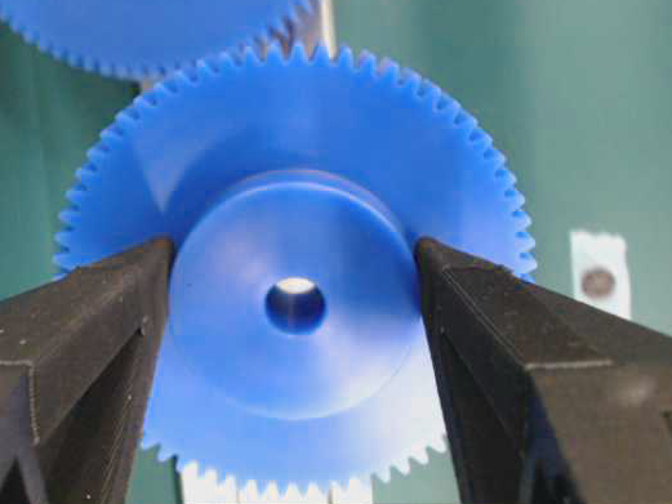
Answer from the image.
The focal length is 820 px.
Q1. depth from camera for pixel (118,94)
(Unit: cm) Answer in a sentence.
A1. Looking through the camera, pixel (118,94) is about 31.6 cm away.

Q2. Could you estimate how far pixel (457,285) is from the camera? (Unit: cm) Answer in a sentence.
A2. The estimated depth of pixel (457,285) from the camera is 12.9 cm.

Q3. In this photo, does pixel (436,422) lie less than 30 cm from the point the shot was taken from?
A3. yes

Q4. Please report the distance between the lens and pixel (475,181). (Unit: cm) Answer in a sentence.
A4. Pixel (475,181) has a depth from the camera of 16.3 cm.

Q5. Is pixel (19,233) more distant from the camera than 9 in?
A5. yes

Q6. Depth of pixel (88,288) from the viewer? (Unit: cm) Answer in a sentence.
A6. The distance between the lens and pixel (88,288) is 12.2 cm.

